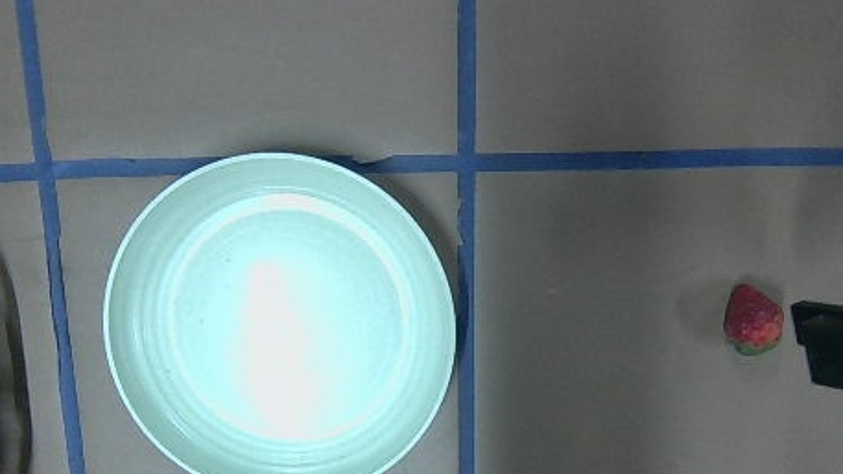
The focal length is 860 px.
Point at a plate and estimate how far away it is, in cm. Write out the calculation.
Position in the image: (283, 329)
Edges: (104, 326), (454, 326)
Span in pixels = 454 - 104 = 350 px
True span ≈ 19.5 cm
Distance = focal length × true span / span in pixels = 860 × 19.5 / 350 = 47.9 cm
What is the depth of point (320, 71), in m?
0.47
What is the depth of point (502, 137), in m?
0.47
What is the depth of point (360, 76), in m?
0.47
